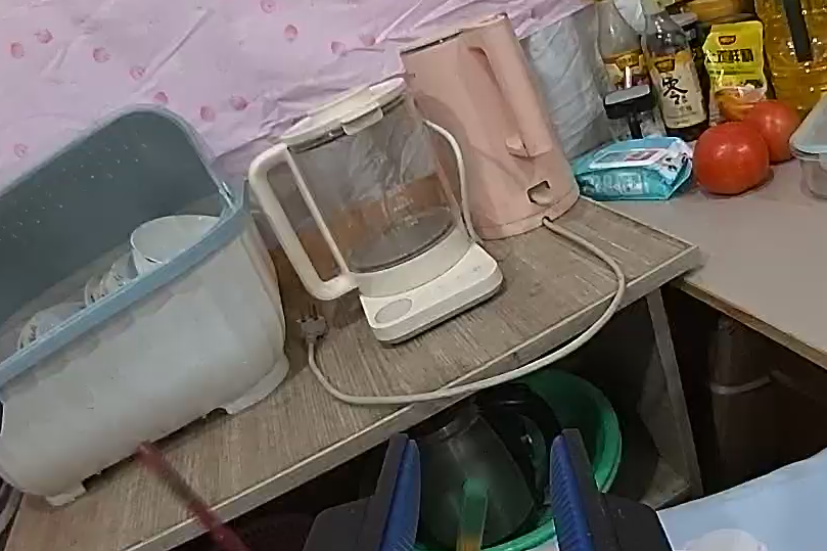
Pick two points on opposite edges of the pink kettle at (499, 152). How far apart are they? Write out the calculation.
Physical size: about 23.3 cm
Endpoints: (453, 33), (530, 229)
Size in the image = sqrt((530 - 453)^2 + (229 - 33)^2) = 211 px
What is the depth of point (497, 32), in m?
0.58
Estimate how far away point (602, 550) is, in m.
0.08
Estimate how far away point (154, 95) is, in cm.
67.9
